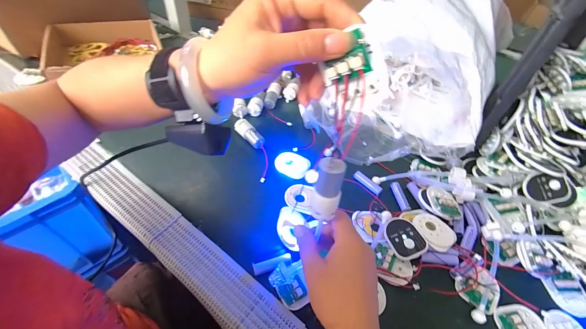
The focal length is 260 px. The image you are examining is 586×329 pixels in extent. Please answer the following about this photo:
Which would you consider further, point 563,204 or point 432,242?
point 563,204

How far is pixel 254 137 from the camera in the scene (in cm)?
46.5

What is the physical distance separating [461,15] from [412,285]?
0.469 metres

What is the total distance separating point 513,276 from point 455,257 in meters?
0.113

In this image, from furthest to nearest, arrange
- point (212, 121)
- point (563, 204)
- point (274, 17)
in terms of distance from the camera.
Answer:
1. point (563, 204)
2. point (212, 121)
3. point (274, 17)

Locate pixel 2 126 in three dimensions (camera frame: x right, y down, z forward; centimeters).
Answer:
(-23.9, -3.1, 21.5)

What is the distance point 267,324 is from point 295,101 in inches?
16.41

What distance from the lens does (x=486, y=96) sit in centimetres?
45.4

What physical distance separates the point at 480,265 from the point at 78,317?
1.492 ft

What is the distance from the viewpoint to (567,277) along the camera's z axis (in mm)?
353

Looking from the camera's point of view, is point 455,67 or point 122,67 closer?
point 122,67

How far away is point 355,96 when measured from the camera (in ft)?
0.645

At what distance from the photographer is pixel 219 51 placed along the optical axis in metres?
0.196

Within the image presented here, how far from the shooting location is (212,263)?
0.337m

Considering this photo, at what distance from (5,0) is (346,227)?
0.813 metres

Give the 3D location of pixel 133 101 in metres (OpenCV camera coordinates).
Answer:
(-0.159, -0.063, 0.261)

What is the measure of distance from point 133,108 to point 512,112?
0.551m

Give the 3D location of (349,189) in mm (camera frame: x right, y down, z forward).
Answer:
(91, 41, 425)

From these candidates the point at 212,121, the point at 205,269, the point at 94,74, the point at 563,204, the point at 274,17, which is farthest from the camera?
the point at 563,204

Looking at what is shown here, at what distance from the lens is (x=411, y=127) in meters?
0.519

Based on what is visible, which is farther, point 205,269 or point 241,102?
point 241,102

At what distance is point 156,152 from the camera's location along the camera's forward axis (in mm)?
507

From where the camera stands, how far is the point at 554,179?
396mm
